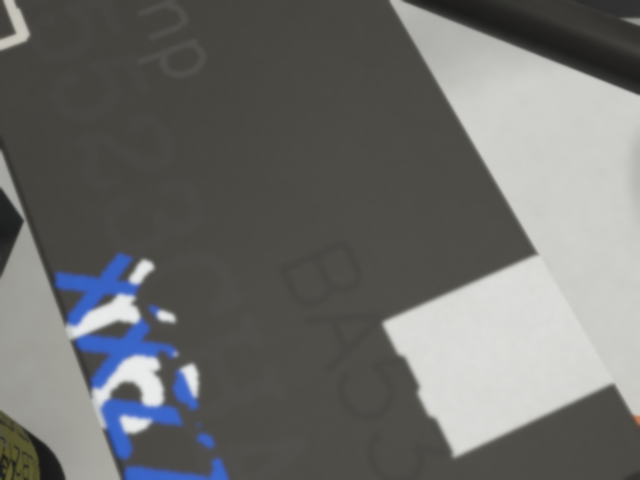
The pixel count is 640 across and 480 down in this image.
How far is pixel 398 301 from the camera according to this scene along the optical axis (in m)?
0.114

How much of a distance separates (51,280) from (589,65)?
10.07 inches

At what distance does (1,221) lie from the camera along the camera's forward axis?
402 mm

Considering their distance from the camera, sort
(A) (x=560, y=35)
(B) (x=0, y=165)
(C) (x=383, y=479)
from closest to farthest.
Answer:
(C) (x=383, y=479), (A) (x=560, y=35), (B) (x=0, y=165)

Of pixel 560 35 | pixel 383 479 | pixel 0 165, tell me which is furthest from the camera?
pixel 0 165

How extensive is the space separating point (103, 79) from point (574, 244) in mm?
324

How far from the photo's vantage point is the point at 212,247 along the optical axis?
0.385 feet

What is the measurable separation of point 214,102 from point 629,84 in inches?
9.24

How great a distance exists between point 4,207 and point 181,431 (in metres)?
0.317

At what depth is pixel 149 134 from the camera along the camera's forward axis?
0.124 metres

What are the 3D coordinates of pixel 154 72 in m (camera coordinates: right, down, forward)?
(-0.022, -0.022, 0.127)

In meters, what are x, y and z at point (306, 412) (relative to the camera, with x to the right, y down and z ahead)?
(-0.002, 0.020, 0.109)

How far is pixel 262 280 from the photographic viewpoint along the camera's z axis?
0.379 feet

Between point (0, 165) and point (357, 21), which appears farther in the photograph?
point (0, 165)

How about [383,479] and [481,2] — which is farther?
[481,2]

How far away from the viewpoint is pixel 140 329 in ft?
0.371

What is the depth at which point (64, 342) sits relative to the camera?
403mm

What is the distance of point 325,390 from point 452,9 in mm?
265

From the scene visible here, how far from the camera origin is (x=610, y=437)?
108mm

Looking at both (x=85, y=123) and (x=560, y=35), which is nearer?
(x=85, y=123)

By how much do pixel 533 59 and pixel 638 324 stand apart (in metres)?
0.136

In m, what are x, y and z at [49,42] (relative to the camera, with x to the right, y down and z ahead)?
(-0.036, -0.026, 0.129)

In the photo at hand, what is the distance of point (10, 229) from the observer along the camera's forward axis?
0.412 metres
